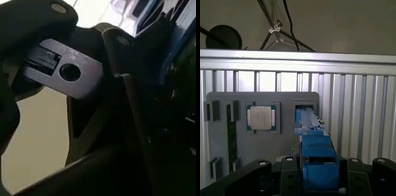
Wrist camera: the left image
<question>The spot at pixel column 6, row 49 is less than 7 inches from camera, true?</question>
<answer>Yes</answer>
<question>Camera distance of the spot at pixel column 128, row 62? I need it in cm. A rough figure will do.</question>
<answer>Around 11 centimeters</answer>
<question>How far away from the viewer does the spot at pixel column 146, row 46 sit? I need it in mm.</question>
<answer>Around 132 millimeters</answer>
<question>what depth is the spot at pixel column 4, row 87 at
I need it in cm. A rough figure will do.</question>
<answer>Around 8 centimeters</answer>
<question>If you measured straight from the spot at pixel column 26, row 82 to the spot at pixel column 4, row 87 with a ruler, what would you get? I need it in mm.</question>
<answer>Around 26 millimeters</answer>
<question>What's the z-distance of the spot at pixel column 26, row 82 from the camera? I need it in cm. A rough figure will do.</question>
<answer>Around 11 centimeters</answer>
